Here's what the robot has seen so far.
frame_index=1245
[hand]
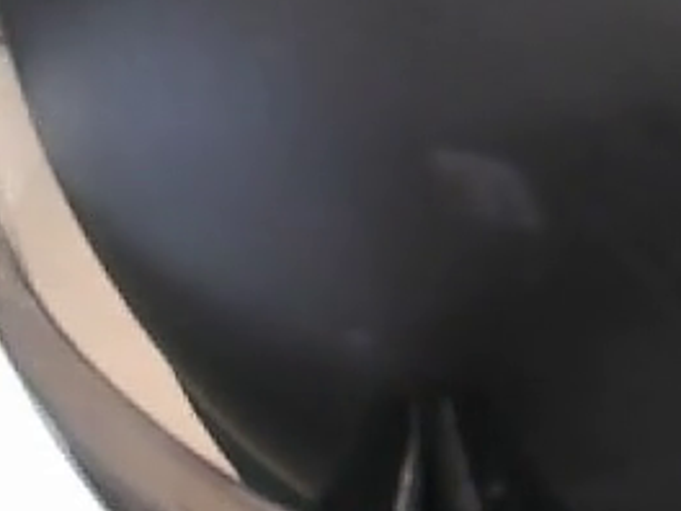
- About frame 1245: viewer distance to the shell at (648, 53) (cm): 10.3
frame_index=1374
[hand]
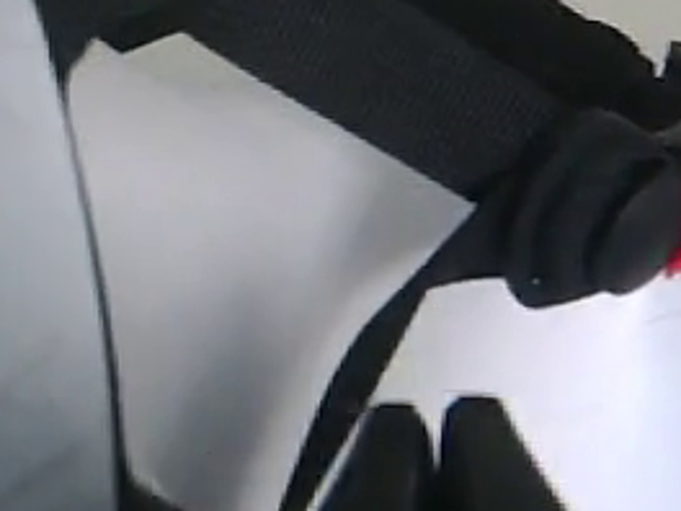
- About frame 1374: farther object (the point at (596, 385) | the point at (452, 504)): point at (596, 385)
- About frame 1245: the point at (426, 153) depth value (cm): 11.4
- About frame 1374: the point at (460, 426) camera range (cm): 11.0
